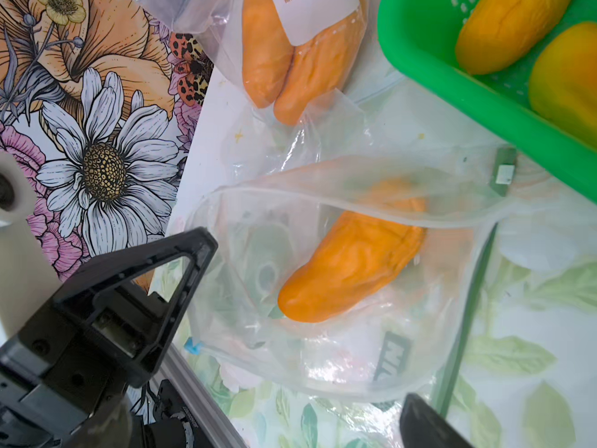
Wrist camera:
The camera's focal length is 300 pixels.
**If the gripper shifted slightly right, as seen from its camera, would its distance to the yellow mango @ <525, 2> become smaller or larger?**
smaller

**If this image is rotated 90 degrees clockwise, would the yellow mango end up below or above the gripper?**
below

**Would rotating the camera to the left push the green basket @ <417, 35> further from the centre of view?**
yes

